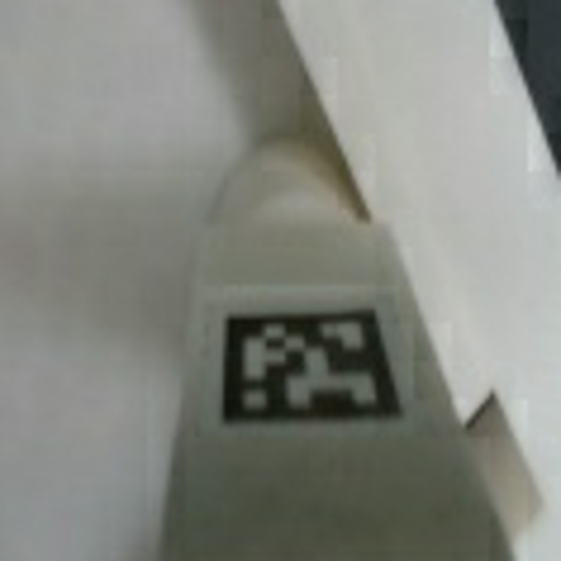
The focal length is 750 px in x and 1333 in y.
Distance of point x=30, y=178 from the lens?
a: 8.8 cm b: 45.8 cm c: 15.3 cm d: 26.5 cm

c

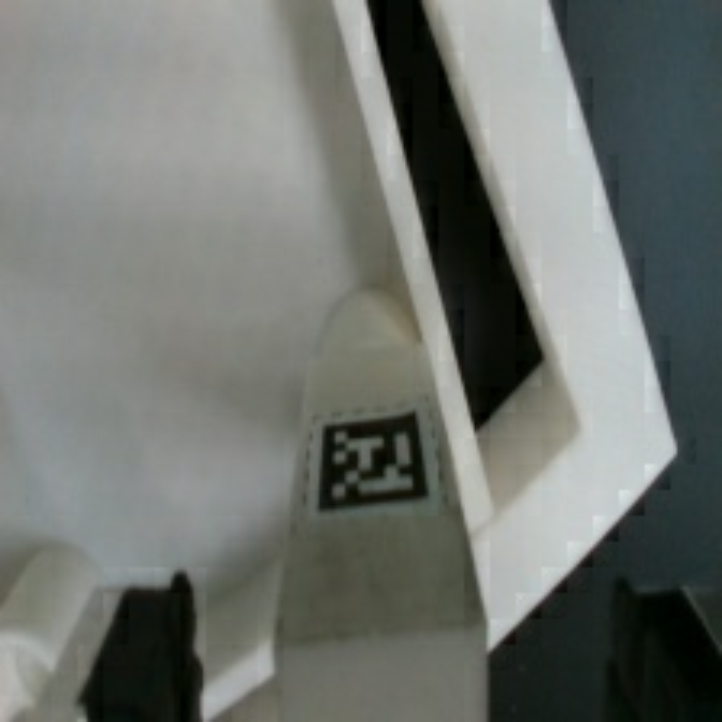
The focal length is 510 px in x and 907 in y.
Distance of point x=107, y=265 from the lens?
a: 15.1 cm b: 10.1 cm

a

